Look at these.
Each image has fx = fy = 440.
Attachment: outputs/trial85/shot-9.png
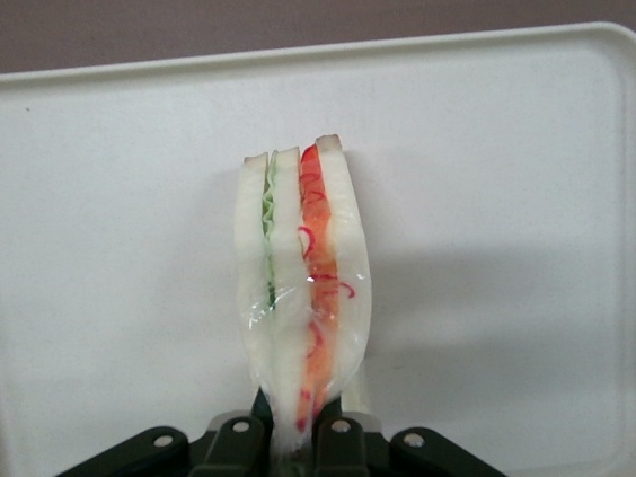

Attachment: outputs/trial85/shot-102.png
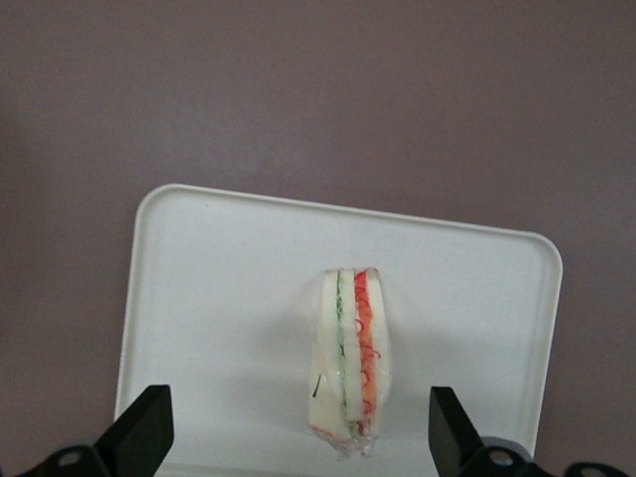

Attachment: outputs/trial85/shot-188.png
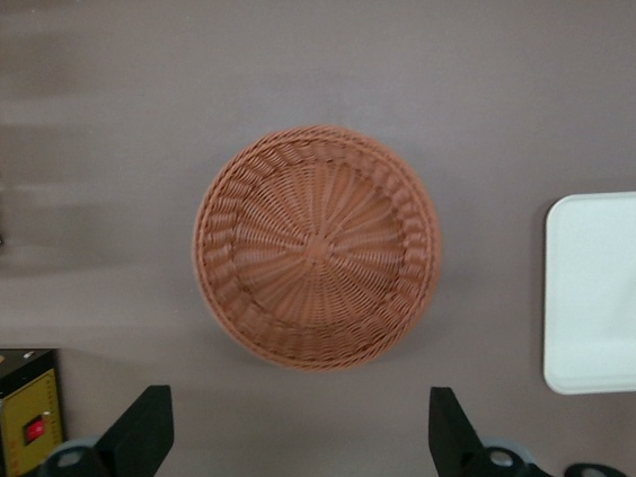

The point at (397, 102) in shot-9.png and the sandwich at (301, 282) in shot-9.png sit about 126 mm from each other.
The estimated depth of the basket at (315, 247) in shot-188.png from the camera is 557 mm.
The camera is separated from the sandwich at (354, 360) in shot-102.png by 325 mm.
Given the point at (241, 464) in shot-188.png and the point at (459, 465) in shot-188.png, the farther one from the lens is the point at (241, 464) in shot-188.png.
